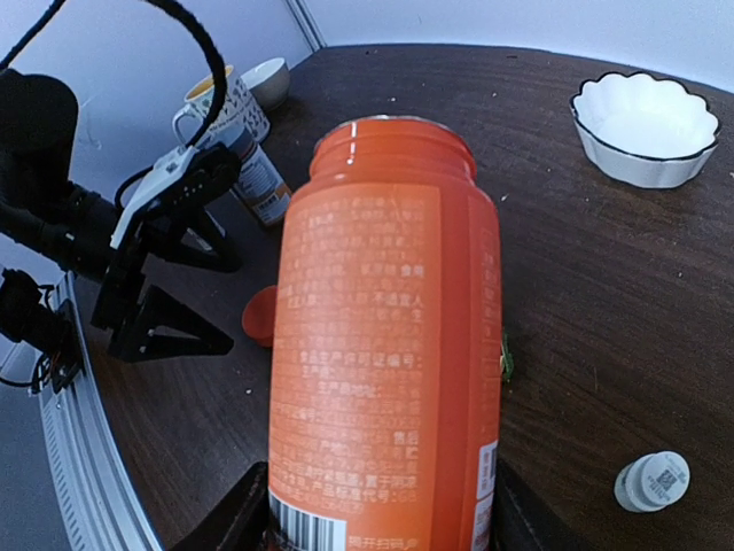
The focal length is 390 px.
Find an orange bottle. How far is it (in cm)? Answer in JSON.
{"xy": [385, 402], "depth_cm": 6.4}
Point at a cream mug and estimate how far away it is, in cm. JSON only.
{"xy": [241, 108], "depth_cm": 50.3}
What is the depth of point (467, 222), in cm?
7.6
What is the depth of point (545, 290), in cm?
25.5
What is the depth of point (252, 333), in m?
0.309
